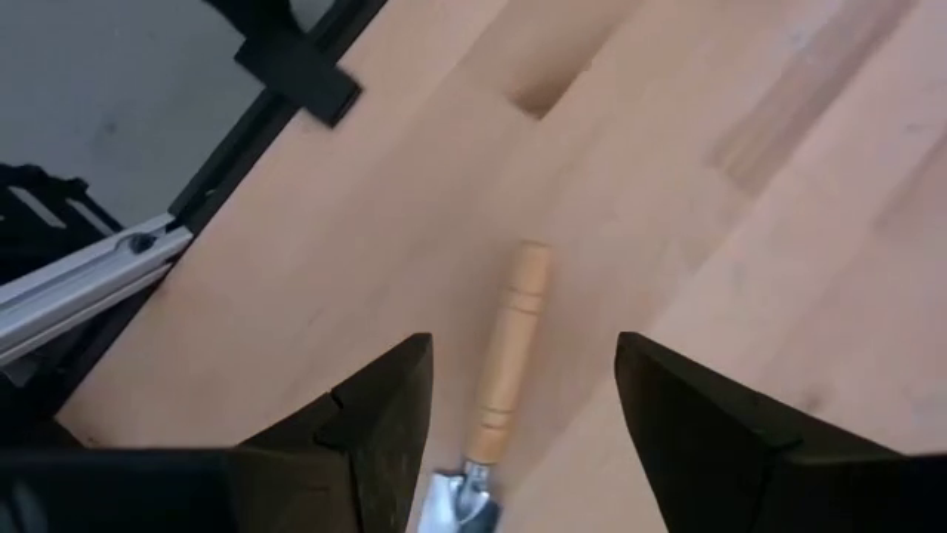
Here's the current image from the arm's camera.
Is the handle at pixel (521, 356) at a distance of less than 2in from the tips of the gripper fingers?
no

